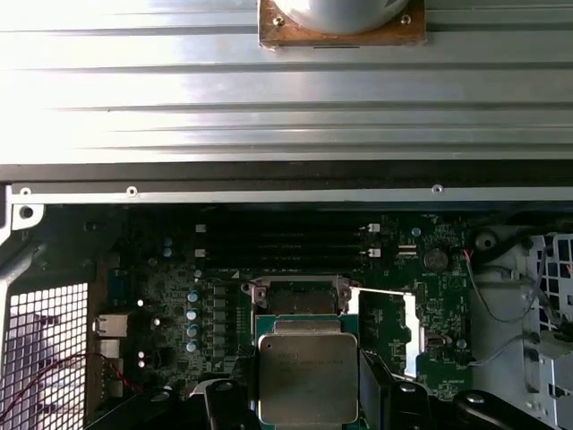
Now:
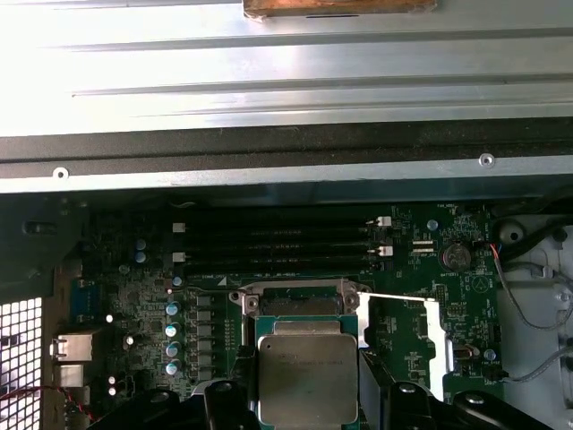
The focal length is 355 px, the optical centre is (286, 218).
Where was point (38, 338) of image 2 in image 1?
[84, 316]
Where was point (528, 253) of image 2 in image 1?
[500, 258]
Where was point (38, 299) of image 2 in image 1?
[85, 284]
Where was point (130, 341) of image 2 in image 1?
[157, 322]
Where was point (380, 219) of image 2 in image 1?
[370, 225]
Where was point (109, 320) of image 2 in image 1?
[140, 304]
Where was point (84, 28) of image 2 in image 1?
[121, 52]
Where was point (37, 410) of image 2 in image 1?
[82, 375]
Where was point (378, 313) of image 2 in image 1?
[366, 305]
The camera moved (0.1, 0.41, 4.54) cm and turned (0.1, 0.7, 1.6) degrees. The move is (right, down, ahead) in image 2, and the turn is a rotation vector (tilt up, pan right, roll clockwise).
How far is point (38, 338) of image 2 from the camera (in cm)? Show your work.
Same point in image 1: (84, 316)
Lens distortion: small
Corrected for the turn = (84, 316) rotated by (-0.1, -0.7, -1.6) degrees = (81, 323)
Disparity in x = 81 - 38 = 43 px
Pixels from centre = 81 - 286 = -205 px
Depth = (focal length · move right - pixels from centre · move ahead) / disparity = (355 · 0.1 - (-205) · 4.54) / 43 = (35.5 - (-930.7)) / 43 = 966.2 / 43 = 22.5 cm
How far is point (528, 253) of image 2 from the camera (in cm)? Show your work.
Same point in image 1: (500, 258)
Lens distortion: small
Corrected for the turn = (500, 258) rotated by (-0.1, -0.7, -1.6) degrees = (495, 252)
Disparity in x = 495 - 528 = -33 px
Pixels from centre = 495 - 286 = 209 px
Depth = (focal length · move right - pixels from centre · move ahead) / disparity = (355 · 0.1 - 209 · 4.54) / (-33) = (35.5 - 948.86) / (-33) = -913.36 / (-33) = 27.7 cm
